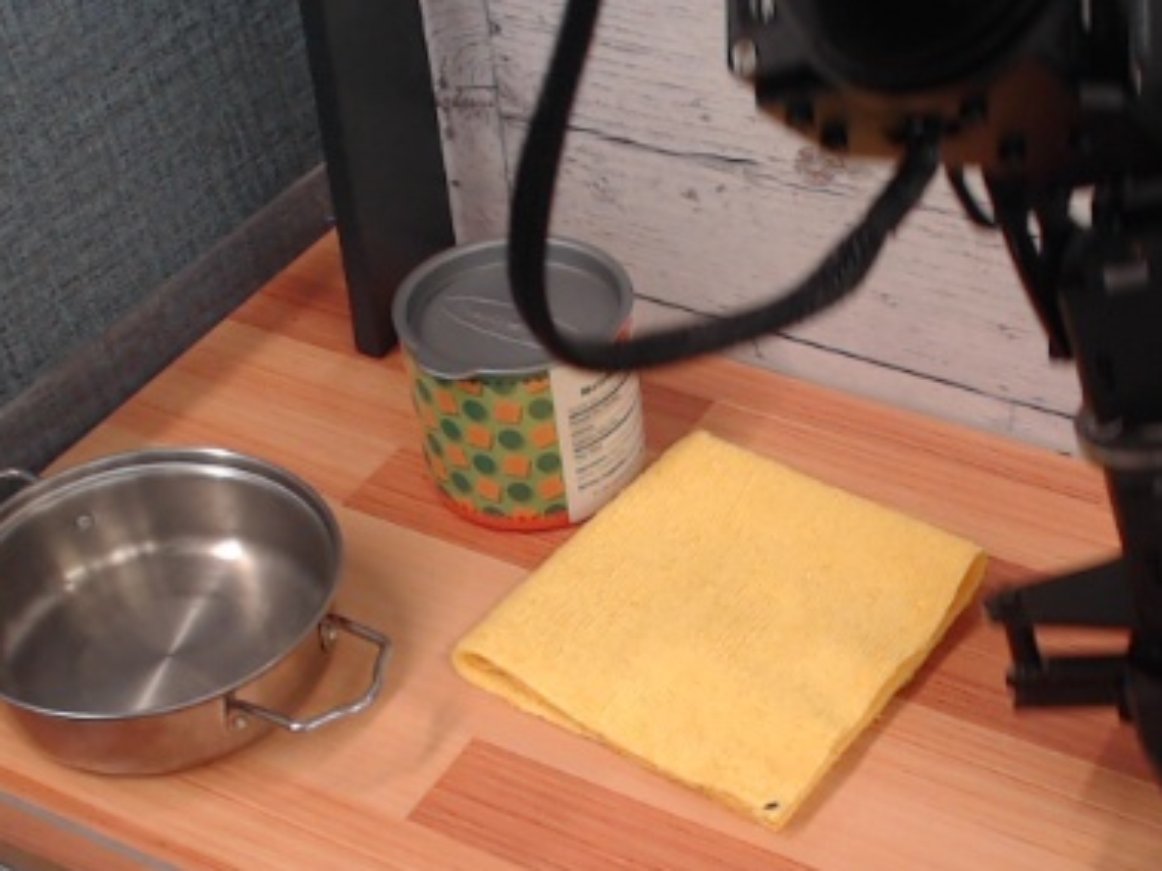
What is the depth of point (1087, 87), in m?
0.293
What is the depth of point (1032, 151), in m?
0.308
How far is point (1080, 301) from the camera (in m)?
0.349
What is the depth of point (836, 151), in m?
0.306
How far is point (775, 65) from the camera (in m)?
0.284
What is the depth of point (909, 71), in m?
0.262
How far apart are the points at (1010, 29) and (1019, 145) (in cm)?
4.8
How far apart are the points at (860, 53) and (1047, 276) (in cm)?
10.6
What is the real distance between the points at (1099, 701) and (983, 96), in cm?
18.1
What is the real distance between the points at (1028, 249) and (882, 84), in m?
0.086
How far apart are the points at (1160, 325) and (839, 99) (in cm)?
9.1
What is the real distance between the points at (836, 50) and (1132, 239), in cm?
10.6
